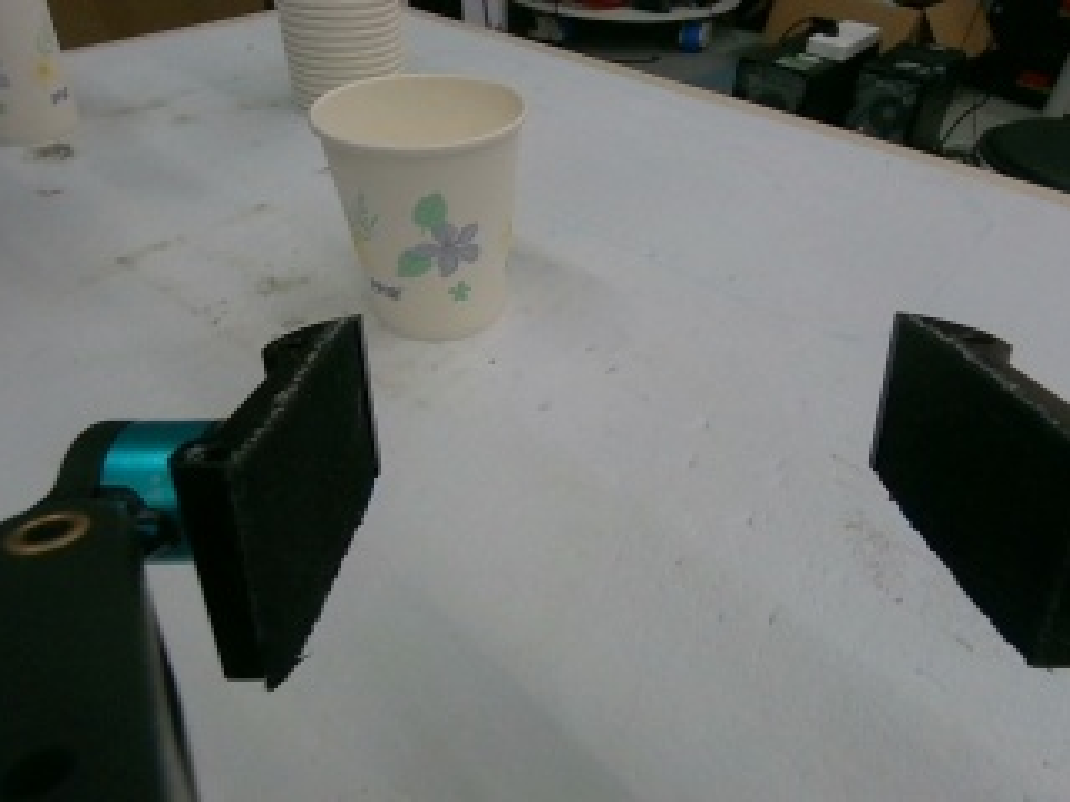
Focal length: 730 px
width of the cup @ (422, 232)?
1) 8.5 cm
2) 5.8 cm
2
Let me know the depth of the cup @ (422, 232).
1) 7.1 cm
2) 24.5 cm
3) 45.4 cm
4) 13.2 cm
2
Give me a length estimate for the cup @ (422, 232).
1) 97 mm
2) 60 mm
1
